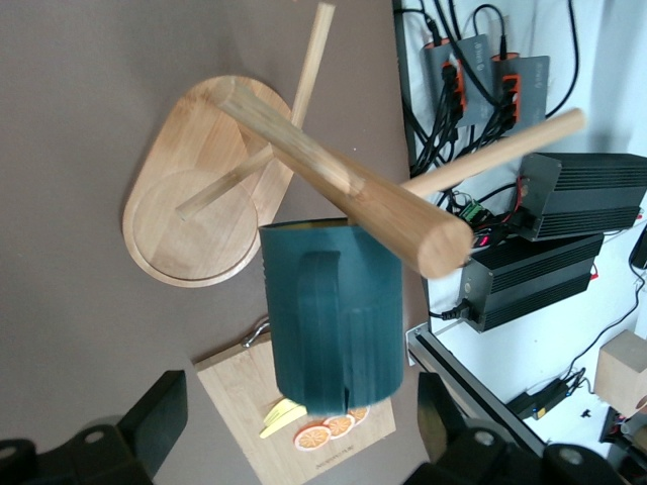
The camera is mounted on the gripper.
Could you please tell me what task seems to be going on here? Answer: Hanging a mug on a rack
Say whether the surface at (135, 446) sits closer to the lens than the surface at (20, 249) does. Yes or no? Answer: yes
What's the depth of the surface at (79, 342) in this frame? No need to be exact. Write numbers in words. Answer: four hundred millimetres
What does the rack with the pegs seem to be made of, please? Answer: It seems to be made of light-coloured wood.
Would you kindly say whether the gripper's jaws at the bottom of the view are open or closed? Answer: Open
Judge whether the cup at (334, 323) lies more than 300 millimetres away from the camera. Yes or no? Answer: no
